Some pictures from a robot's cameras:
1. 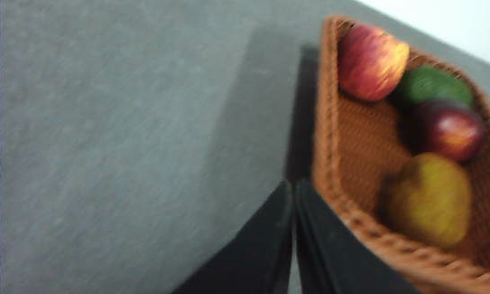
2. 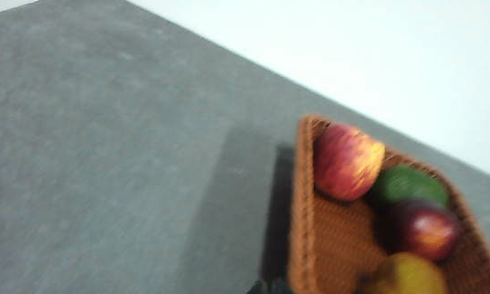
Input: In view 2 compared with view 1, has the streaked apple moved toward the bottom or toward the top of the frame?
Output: toward the bottom
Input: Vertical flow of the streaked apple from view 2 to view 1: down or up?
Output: up
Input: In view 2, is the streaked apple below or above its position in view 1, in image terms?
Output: below
